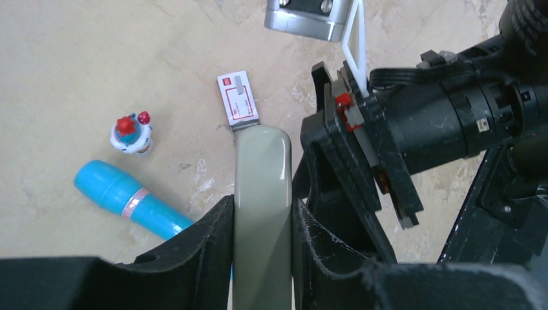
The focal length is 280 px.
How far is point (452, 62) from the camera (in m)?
0.145
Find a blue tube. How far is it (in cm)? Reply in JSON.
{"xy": [107, 185], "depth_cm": 28.6}
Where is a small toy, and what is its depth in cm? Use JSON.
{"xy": [132, 129], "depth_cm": 27.4}
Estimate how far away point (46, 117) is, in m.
0.329
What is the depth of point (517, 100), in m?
0.128
